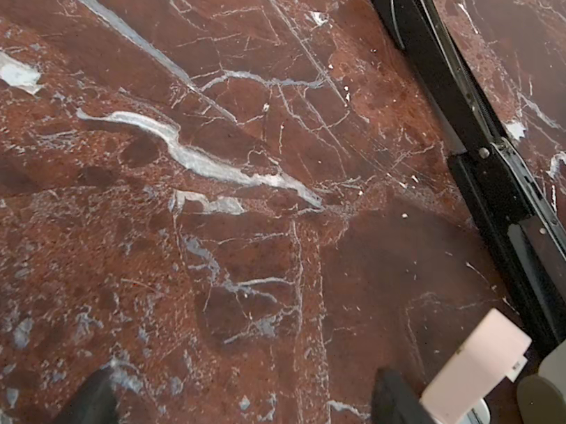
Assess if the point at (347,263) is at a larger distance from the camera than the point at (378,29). No.
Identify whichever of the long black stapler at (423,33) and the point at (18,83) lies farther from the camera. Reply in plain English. The long black stapler at (423,33) lies farther out.
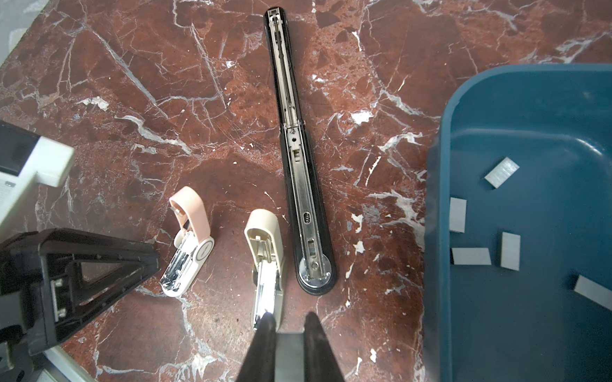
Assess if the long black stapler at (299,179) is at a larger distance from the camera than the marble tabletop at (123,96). No.
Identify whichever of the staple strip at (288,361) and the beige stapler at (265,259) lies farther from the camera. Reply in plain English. The beige stapler lies farther out.
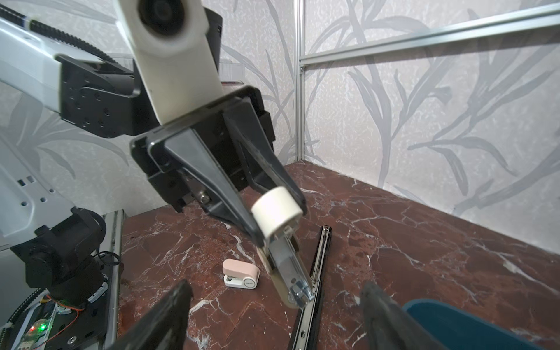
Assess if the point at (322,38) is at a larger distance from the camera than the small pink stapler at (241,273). Yes.
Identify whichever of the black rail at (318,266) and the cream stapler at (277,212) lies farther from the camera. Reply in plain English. The black rail lies farther out.
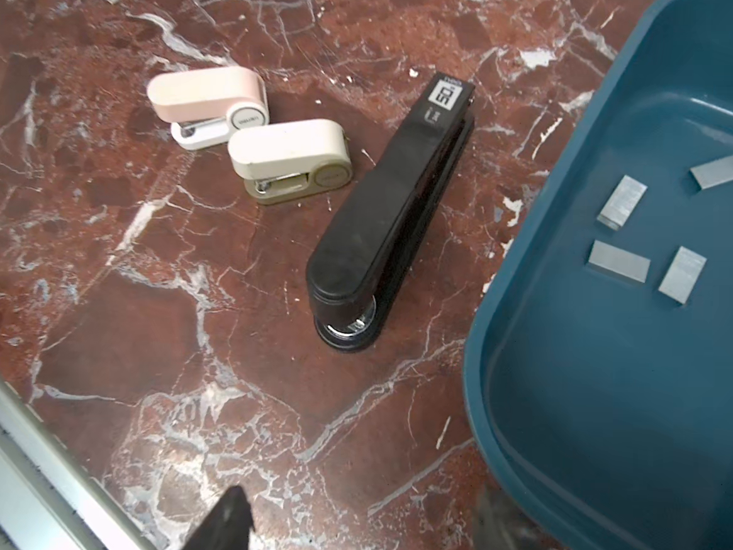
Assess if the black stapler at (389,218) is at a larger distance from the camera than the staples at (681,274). No.
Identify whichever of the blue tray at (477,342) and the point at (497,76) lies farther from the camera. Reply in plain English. The point at (497,76) lies farther out.
